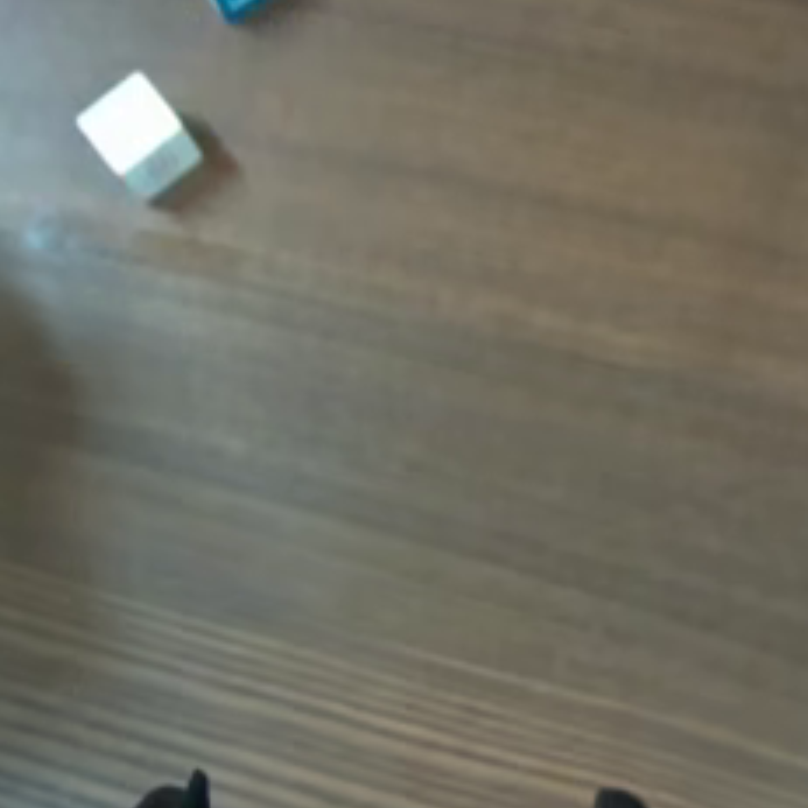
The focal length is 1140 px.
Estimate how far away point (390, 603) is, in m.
0.403
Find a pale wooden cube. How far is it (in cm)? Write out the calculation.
Pixel: (138, 134)
Opposite edges: (107, 96), (175, 180)
Size in pixels = √((175 - 107)² + (180 - 96)²) = 108 px
Actual size ≈ 3.9 cm
Distance = focal length · actual size / size in pixels = 1140 · 3.9 / 108 = 41.2 cm
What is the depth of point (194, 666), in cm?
40.7
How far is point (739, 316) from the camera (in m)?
0.407
